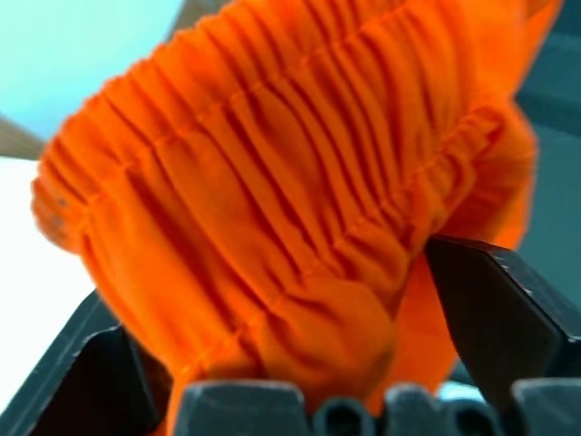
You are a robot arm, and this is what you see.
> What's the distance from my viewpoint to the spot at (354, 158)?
~69 mm
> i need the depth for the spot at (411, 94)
~72 mm
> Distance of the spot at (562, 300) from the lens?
~63 mm
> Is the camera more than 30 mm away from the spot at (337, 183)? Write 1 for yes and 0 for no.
1
